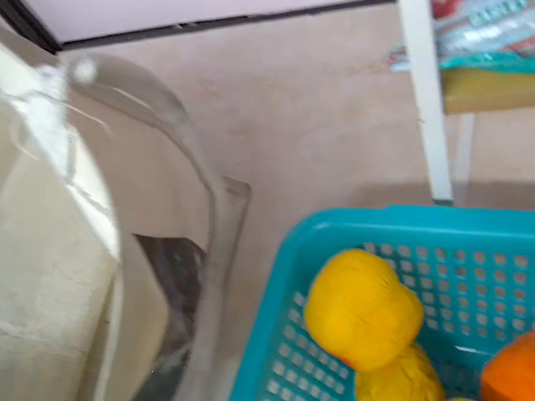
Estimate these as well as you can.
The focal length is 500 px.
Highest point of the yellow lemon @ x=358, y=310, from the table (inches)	4.3
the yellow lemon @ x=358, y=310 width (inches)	2.5
